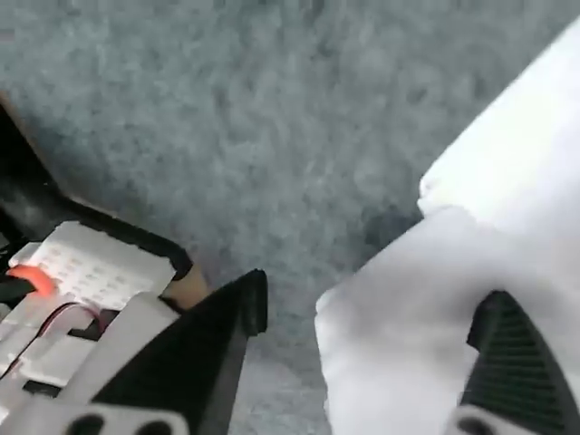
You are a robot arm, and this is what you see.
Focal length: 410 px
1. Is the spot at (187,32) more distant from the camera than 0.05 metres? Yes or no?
yes
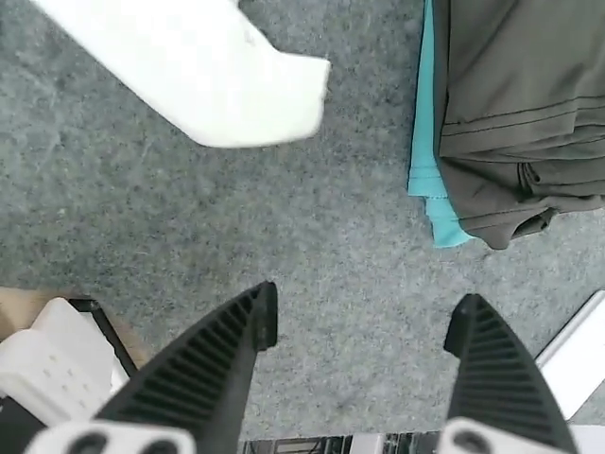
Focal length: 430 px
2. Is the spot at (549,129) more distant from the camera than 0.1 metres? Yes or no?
yes
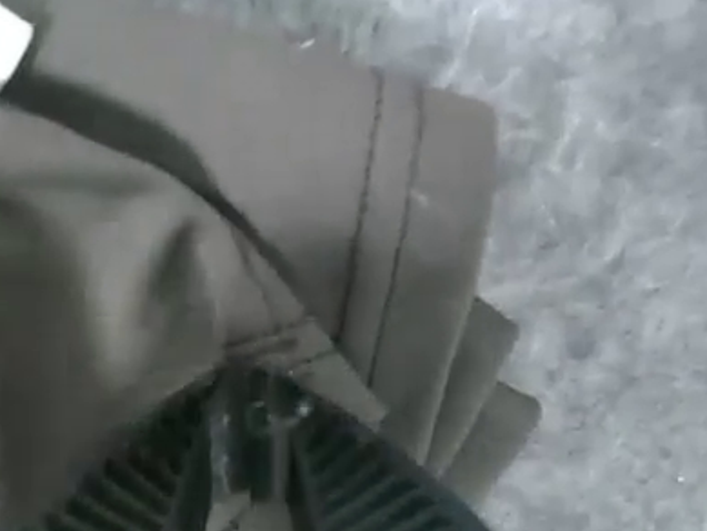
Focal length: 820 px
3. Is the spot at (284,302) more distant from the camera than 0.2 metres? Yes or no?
no
